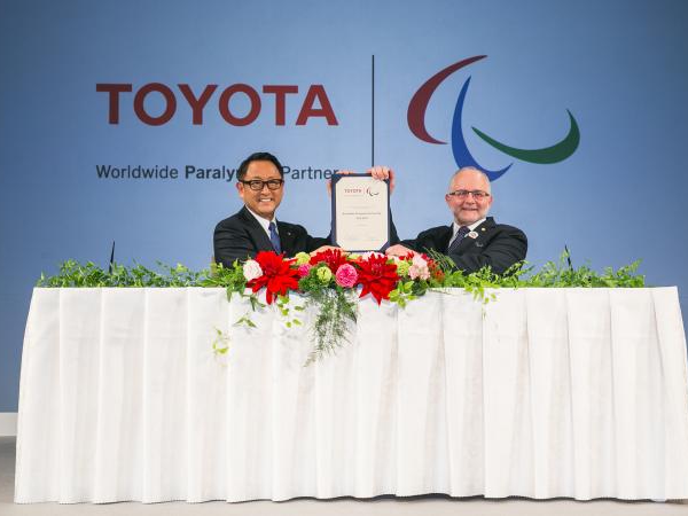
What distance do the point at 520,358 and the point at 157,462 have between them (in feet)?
4.78

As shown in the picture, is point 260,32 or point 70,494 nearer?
point 70,494

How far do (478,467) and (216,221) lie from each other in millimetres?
3066

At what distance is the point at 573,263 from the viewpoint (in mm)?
5727

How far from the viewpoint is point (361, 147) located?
5.85m

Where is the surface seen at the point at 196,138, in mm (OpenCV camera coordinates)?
(-1001, -815, 5863)

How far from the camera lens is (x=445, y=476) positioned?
334cm

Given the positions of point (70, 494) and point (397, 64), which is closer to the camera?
point (70, 494)

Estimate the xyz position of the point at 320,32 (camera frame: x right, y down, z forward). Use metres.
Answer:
(-0.16, -1.54, 5.88)

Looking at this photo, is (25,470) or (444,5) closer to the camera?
(25,470)

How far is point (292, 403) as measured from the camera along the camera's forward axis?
332cm

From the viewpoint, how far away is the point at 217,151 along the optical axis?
586 centimetres

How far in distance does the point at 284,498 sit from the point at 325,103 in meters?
3.23

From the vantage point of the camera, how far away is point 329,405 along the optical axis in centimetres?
332

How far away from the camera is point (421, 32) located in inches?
231

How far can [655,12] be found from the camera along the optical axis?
5.84 m

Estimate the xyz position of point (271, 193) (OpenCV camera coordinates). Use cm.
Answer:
(-40, -36, 473)

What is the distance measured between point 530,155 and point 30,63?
3.45 metres

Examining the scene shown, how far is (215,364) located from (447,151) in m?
2.99

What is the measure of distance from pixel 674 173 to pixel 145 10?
149 inches

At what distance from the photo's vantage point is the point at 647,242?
578cm
